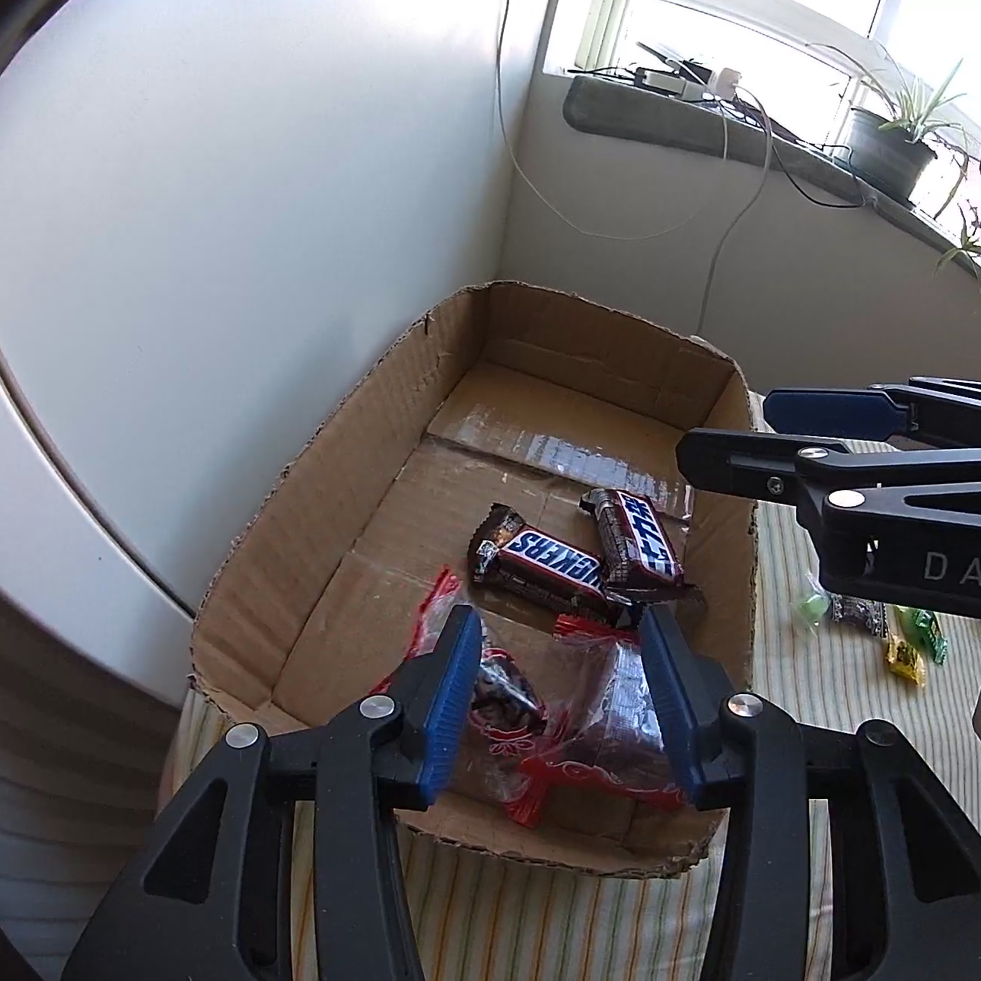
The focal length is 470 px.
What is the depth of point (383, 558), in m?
0.201
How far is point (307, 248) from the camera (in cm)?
18.1
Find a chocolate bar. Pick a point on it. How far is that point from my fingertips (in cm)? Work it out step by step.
Where the fingertips would meet: pixel (560, 619), depth ≈ 13.1 cm
Chocolate bar: pixel (513, 556), depth ≈ 19.6 cm
Ahead = object depth - fingertip depth = 19.6 - 13.1 = 6.5 cm
Right of the fingertips ≈ -2.0 cm
Down from the fingertips ≈ -1.0 cm
Distance = sqrt(ahead^2 + right^2 + down^2) = sqrt(6.5^2 + (-2.0)^2 + (-1.0)^2) = 6.9 cm
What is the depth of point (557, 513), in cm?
23.6
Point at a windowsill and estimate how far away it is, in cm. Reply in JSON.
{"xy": [597, 106], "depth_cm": 43.0}
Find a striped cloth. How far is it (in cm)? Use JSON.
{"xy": [842, 676], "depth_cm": 21.2}
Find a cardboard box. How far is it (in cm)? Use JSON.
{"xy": [517, 395], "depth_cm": 28.1}
